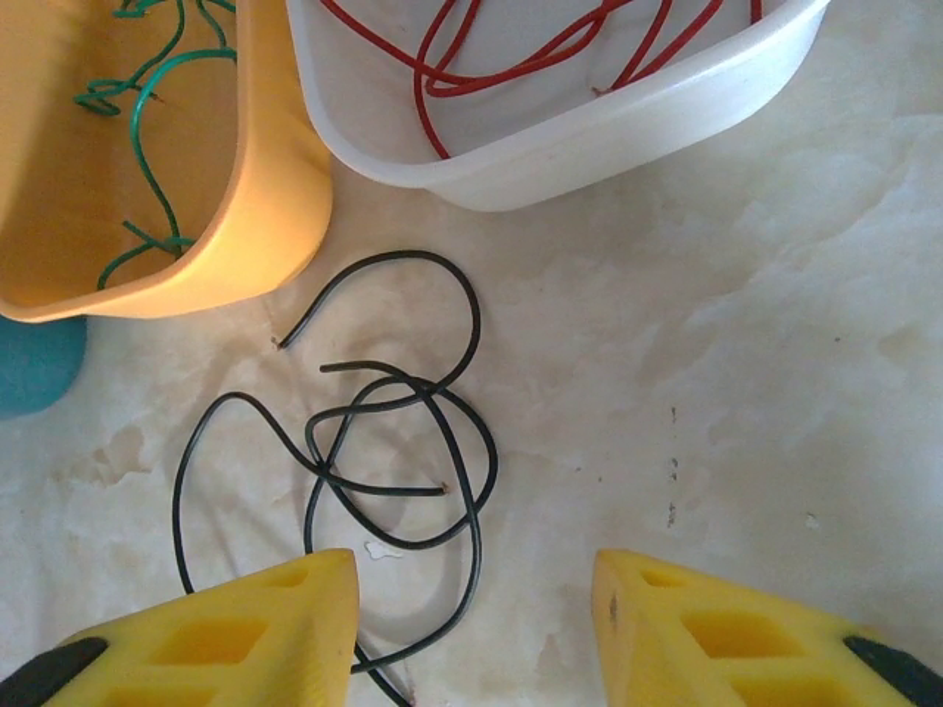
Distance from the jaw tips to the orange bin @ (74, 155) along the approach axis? Around 24.1 cm to go.
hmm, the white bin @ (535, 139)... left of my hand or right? I'd say right.
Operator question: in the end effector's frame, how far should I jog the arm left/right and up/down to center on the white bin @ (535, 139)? Move 1.6 cm right and 5.9 cm up.
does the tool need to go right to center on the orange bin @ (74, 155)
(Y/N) N
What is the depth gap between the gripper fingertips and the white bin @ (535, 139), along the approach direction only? Around 9.1 cm forward.
